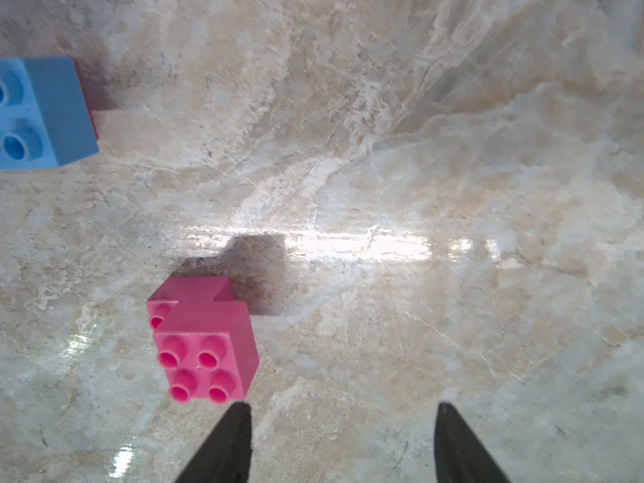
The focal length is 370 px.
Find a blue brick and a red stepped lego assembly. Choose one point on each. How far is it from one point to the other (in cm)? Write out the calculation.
Blue brick: pixel (0, 114), depth ≈ 11.6 cm
Red stepped lego assembly: pixel (201, 325), depth ≈ 14.3 cm
Difference across the image ≈ 8.7 cm
Depth difference = 14.3 - 11.6 = 2.7 cm
Total distance = √(difference across the image² + depth difference²) = √(8.7² + 2.7²) = 9.1 cm
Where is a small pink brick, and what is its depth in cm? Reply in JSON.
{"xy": [183, 288], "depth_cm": 16.9}
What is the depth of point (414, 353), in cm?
17.8
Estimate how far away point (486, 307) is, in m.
0.16
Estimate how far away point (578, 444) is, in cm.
18.6
